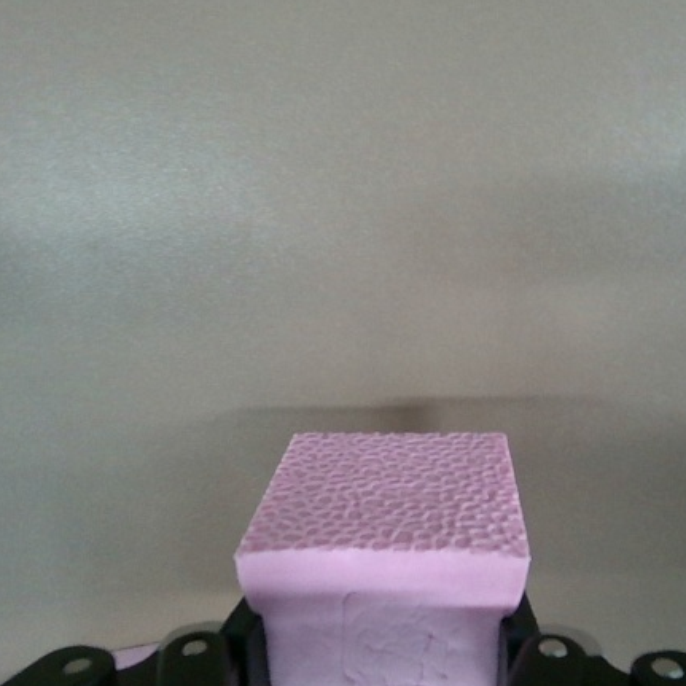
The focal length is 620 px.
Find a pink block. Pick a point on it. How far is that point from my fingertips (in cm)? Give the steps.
Where the fingertips would meet: at (389, 615), depth ≈ 16.4 cm
Pink block: at (382, 557), depth ≈ 12.4 cm
Ahead = object depth - fingertip depth = 12.4 - 16.4 = -4.0 cm
Right of the fingertips ≈ 0.1 cm
Down from the fingertips ≈ -2.7 cm
Straight-line distance = sqrt(ahead^2 + right^2 + down^2) = sqrt((-4.0)^2 + 0.1^2 + (-2.7)^2) = 4.8 cm
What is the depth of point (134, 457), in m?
0.230
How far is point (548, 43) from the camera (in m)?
0.192
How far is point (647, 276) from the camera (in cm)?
20.9
